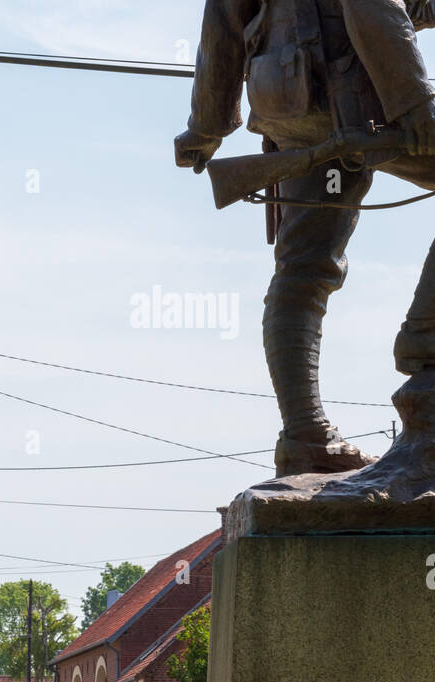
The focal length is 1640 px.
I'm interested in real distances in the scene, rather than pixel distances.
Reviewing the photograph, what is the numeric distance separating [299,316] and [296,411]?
30 centimetres

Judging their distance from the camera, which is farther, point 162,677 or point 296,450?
point 162,677

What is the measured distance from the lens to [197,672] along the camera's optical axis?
31.8m

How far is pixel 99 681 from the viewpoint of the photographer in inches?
2100

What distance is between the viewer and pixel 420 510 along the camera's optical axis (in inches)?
183

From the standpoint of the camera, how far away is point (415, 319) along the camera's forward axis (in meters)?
5.09

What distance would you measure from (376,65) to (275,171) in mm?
476

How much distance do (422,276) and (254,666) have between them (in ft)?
4.56

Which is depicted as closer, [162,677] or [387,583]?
[387,583]

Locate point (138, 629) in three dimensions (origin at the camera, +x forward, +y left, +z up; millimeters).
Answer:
(50270, 2418, -8874)

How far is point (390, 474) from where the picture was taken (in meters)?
4.75

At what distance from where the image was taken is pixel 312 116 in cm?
507

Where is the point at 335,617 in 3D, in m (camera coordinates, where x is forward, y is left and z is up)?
(4.51, -0.32, -0.76)

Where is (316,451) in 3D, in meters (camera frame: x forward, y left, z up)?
(5.14, -0.31, -0.35)

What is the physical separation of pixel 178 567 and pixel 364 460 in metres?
44.6

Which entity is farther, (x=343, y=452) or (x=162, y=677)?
(x=162, y=677)

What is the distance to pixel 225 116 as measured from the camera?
5.49m

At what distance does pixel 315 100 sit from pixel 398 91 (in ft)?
1.38

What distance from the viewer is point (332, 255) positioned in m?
5.27

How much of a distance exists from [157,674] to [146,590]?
10358 millimetres

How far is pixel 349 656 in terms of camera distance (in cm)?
448
